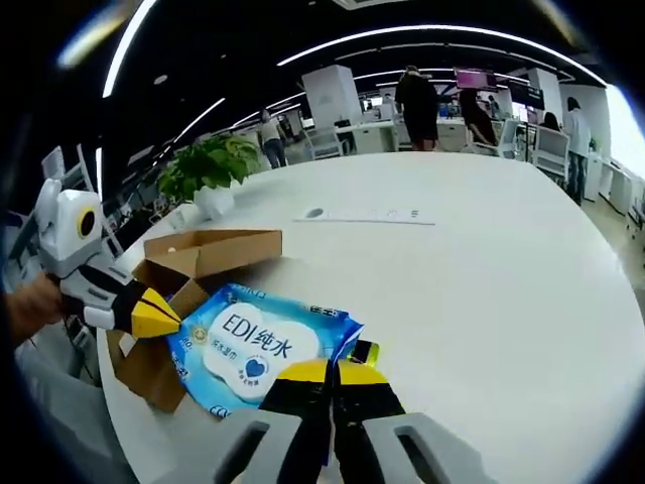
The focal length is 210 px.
Query: What distance is the surface at 226,191 from the camera at (centimetres)? A rough figure will do. Tell me briefly.
Result: About 69 centimetres.
Query: Find the distance between the surface at 184,312 and the camera. (Unit: centimetres) A rough figure will do. Tell me briefly.
Result: That's 19 centimetres.
Query: Say whether the surface at 318,294 sits closer to the lens than the surface at 292,180 does.
Result: yes
Query: Along the viewing direction, how far away is the surface at 273,270 (centimetres)? A rough figure will do. Tell me briefly.
Result: Around 33 centimetres.
Query: Is the surface at 348,293 further away from the camera than the surface at 431,342?
Result: yes
Query: How far would I have to move to get from the surface at 318,294 to the surface at 431,342 in a straight line (centimetres)? A rough figure will do. Tell me briefly.
Result: 15 centimetres
